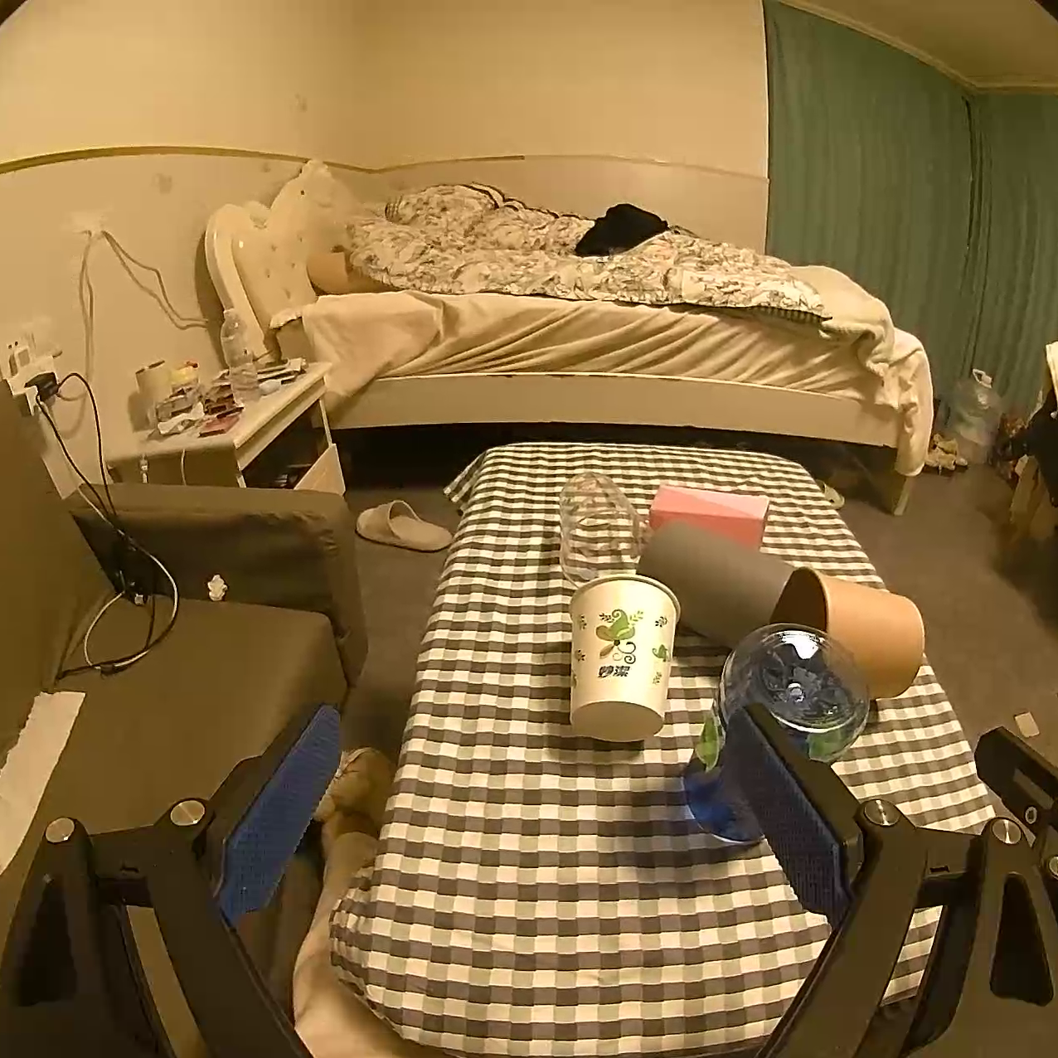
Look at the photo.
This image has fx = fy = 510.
Query: For someone opposite the camera, to bring the brown paper cup at (x=876, y=625) closer to the white paper cup at (x=623, y=618), should I say move it to your left or right?
Result: right
Query: Would light from a torch held at the brown paper cup at (x=876, y=625) have to travel right or left across the picture to reach the white paper cup at (x=623, y=618)?
Result: left
